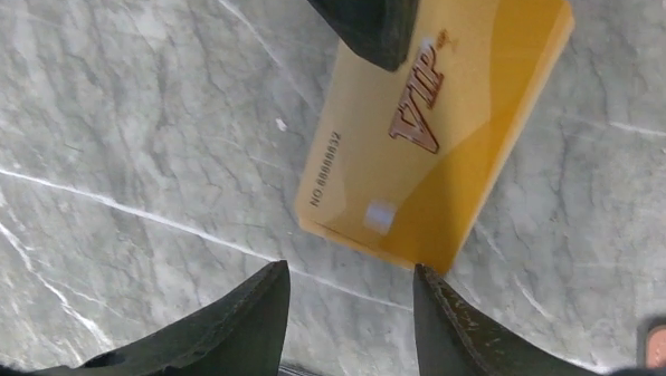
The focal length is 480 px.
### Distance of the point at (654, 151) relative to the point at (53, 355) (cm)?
25.5cm

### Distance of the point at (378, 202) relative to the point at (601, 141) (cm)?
6.8cm

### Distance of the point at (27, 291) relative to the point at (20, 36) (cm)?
10.9cm

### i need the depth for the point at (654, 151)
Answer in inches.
5.1in

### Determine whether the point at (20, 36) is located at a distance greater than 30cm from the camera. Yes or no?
no

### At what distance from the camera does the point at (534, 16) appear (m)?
0.126m

